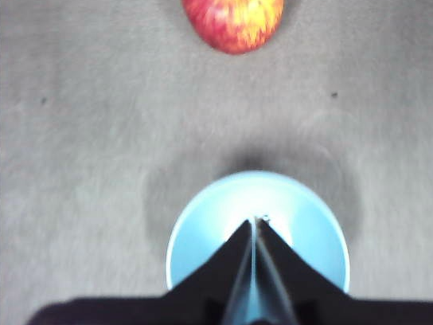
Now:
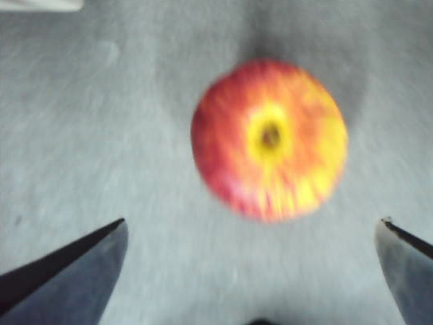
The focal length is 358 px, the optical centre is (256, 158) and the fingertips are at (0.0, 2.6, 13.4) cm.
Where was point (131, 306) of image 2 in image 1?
[132, 160]
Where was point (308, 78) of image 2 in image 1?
out of view
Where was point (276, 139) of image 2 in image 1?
out of view
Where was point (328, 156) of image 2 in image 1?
out of view
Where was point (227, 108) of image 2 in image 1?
out of view
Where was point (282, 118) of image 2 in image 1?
out of view
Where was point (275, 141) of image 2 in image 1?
out of view
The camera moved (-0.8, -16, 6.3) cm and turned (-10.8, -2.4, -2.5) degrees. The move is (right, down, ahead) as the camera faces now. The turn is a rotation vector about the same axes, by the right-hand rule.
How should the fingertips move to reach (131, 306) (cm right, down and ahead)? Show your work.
Same point in image 1: (132, 160)
Lens distortion: small
Corrected for the turn = (132, 160) rotated by (10.8, 2.4, 2.5) degrees = (148, 87)
Disparity in y = 87 − 306 = -219 px
Pixels from centre = 87 − 158 = -71 px
Depth = (focal length × move down − pixels from centre × move ahead) / disparity = (358 × (-16) − (-71) × 6.3) / (-219) = (-5728 − (-447.3)) / (-219) = -5280.7 / (-219) = 24.1 cm
Right of the camera ≈ -8.3 cm
Down from the camera ≈ 9.8 cm
From the fingertips = (right, down, depth) − fingertips = (-8.3, 9.8, 24.1) − (0.0, 2.6, 13.4) = (-8.3, 7.2, 10.7) cm
Would the fingertips close on that exact spot? no
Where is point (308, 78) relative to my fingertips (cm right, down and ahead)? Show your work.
Same point in image 1: out of view, so can't triangulate
Depth ≈ 16.1 cm
Right of the camera = (x − centre x) × depth / focal length = (308 − 256) × 16.1 / 358 = 2.3 cm
Down from the camera = (y − centre y) × depth / focal length = (78 − 158) × 16.1 / 358 = -3.6 cm
From the fingertips = (right, down, depth) − fingertips = (2.3, -3.6, 16.1) − (0.0, 2.6, 13.4) = (2.3, -6.2, 2.7) cm
Would the fingertips close on that exact spot? no
